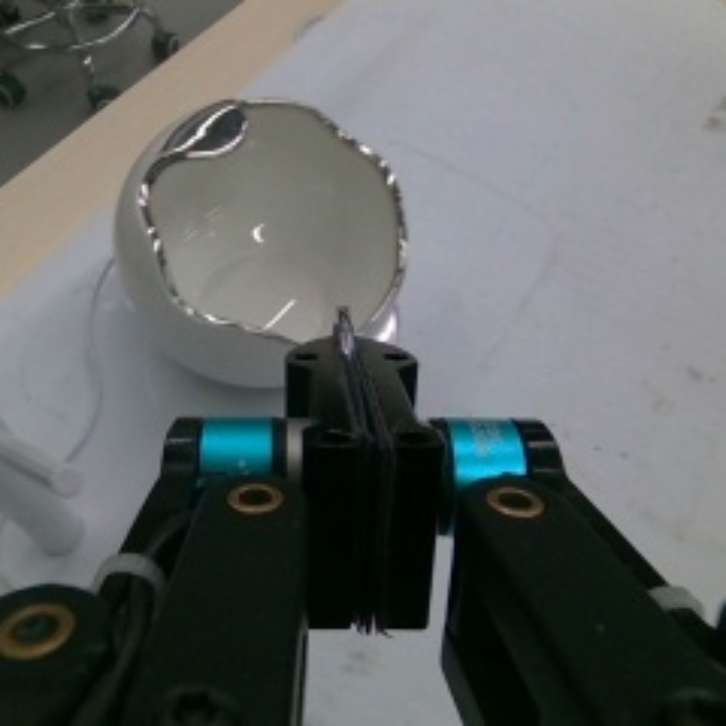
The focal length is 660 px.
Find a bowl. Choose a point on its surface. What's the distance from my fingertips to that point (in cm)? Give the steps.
Where the fingertips would meet: at (341, 400), depth ≈ 11.2 cm
Bowl: at (261, 225), depth ≈ 34.5 cm
Forward = object depth - fingertip depth = 34.5 - 11.2 = 23.3 cm
Right of the fingertips ≈ -1.9 cm
Down from the fingertips ≈ -7.8 cm
Straight-line distance = sqrt(forward^2 + right^2 + down^2) = sqrt(23.3^2 + (-1.9)^2 + (-7.8)^2) = 24.6 cm
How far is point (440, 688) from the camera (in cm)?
27.5
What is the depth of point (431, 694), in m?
0.27
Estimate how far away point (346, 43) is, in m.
0.51
